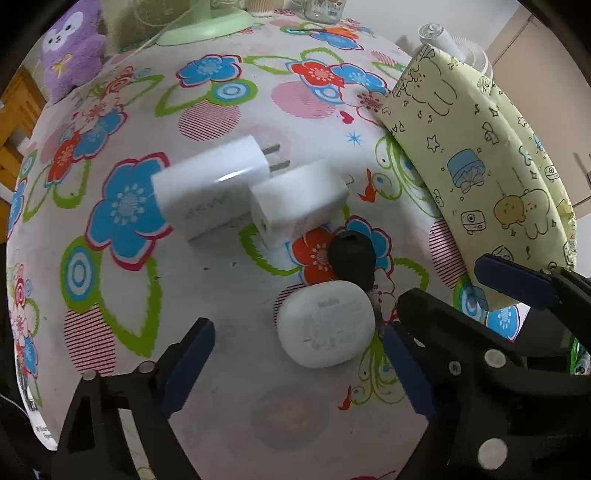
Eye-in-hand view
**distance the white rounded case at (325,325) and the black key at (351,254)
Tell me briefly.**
Estimated: 0.051 m.

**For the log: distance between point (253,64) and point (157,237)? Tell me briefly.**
It's about 0.216 m.

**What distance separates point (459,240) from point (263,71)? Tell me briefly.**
Around 0.254 m.

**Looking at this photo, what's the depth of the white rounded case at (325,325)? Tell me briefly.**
I'd estimate 0.112 m.

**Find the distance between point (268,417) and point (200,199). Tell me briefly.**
That's roughly 0.127 m.

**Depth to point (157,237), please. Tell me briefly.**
Its depth is about 0.126 m.

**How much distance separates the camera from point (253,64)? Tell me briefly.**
I'd estimate 0.183 m.

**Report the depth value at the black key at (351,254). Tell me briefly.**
It's roughly 0.141 m from the lens.

